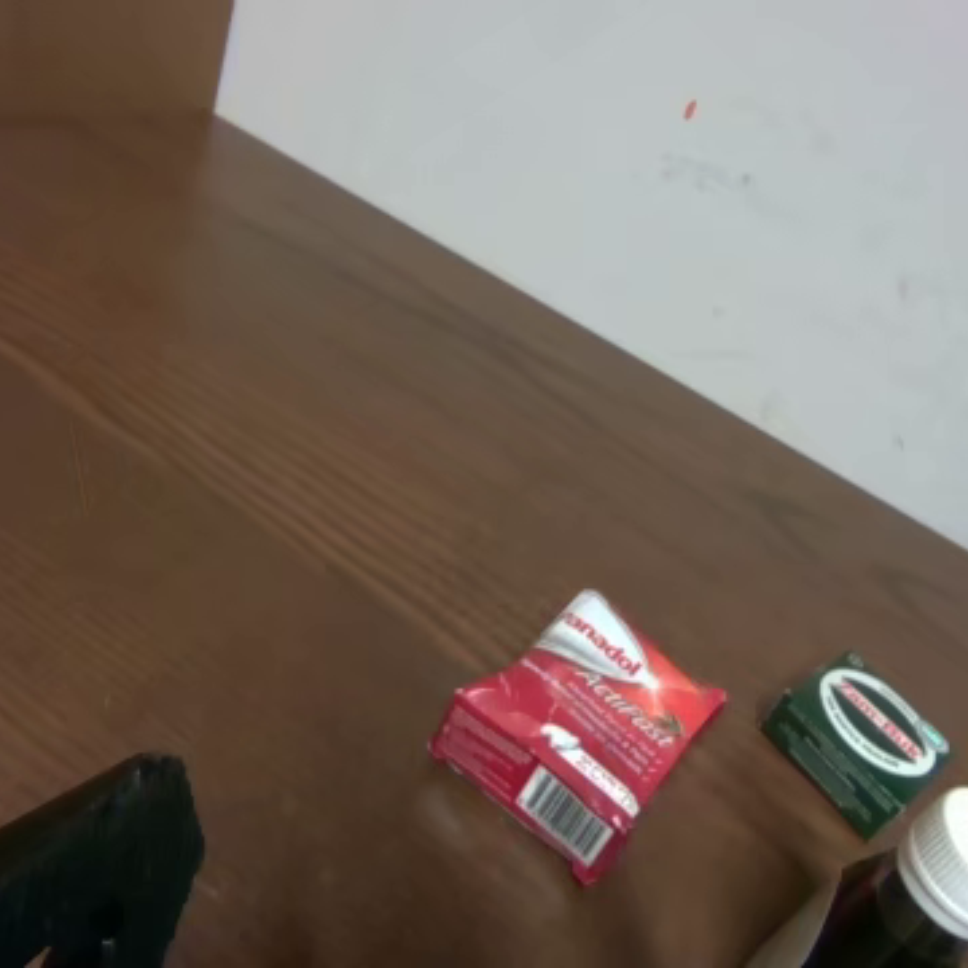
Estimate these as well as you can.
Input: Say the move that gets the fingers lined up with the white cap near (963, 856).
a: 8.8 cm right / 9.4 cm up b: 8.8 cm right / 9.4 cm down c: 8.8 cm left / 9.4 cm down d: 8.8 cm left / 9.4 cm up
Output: b
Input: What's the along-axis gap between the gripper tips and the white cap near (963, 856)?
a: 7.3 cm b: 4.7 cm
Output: a
